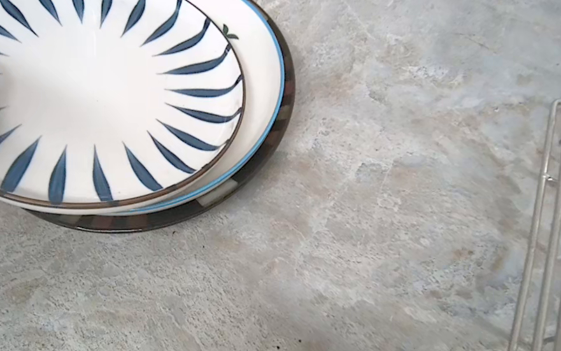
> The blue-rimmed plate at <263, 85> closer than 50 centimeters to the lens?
yes
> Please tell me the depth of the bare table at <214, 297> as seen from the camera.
24.3 centimeters
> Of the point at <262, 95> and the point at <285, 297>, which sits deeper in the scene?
the point at <262, 95>
